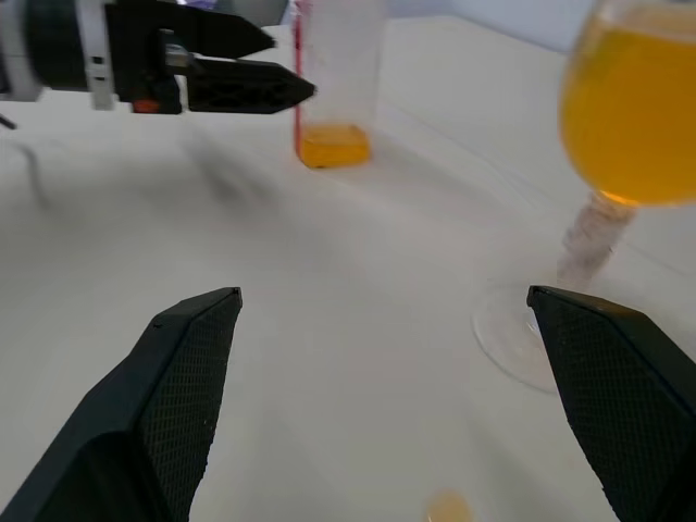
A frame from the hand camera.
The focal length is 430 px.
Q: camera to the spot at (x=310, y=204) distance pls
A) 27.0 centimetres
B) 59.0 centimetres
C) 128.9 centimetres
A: A
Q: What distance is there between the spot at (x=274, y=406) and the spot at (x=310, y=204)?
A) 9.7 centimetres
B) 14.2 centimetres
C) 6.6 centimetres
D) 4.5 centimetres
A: B
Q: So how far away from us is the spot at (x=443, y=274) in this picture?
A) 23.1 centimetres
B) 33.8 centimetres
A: A
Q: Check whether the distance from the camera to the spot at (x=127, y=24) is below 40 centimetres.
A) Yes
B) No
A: A
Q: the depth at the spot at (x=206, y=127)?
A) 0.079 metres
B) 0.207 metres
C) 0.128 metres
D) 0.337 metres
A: D
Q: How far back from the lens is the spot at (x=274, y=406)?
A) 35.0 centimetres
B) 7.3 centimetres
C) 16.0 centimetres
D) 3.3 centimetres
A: C
